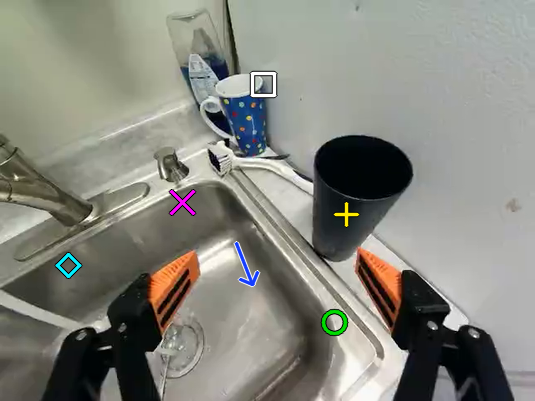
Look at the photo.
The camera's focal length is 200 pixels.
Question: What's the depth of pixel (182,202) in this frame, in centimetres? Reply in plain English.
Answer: It's about 43.9 centimetres away.

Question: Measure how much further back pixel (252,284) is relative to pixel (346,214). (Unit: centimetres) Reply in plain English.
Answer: Roughly 29.6 centimetres.

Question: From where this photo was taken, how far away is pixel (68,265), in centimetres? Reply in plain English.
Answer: 37.4 centimetres.

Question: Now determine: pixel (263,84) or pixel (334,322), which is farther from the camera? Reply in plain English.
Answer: The more distant is pixel (263,84).

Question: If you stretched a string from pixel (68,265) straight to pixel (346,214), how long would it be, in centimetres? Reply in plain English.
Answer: The distance is about 51.3 centimetres.

